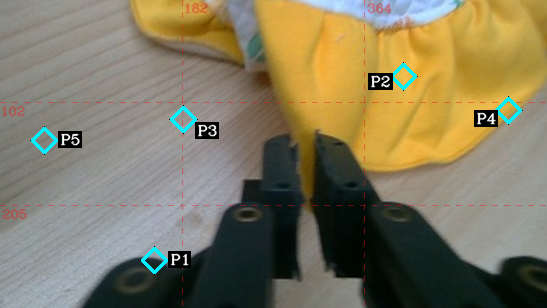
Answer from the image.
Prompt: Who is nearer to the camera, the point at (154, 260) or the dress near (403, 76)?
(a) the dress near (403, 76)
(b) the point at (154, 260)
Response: (b)

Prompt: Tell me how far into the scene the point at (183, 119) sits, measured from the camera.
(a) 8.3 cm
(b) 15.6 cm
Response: (b)

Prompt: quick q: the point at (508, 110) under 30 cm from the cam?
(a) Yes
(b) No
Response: (a)

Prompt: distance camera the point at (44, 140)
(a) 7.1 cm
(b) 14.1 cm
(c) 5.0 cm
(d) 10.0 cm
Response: (b)

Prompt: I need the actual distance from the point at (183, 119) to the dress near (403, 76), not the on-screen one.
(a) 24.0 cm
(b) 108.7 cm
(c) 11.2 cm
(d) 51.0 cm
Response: (c)

